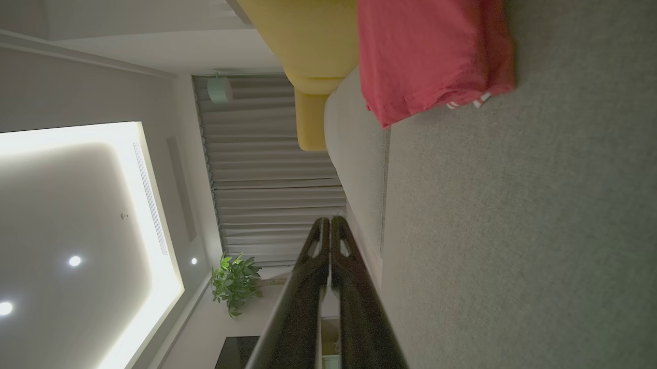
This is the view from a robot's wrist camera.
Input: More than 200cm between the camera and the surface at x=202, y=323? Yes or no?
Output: yes
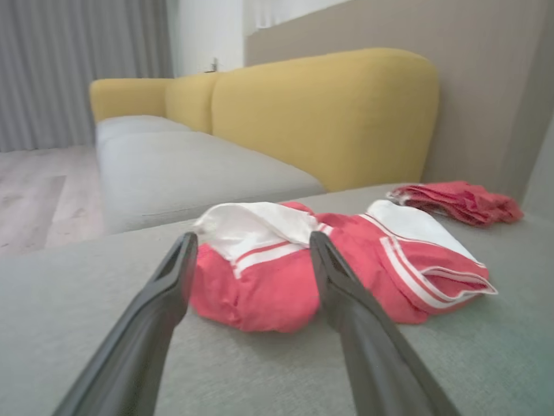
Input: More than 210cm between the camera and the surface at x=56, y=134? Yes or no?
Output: yes
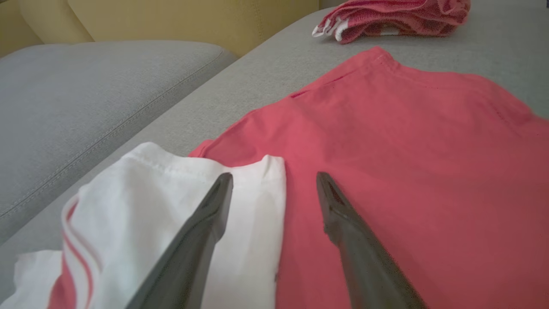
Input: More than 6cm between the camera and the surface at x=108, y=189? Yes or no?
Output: yes
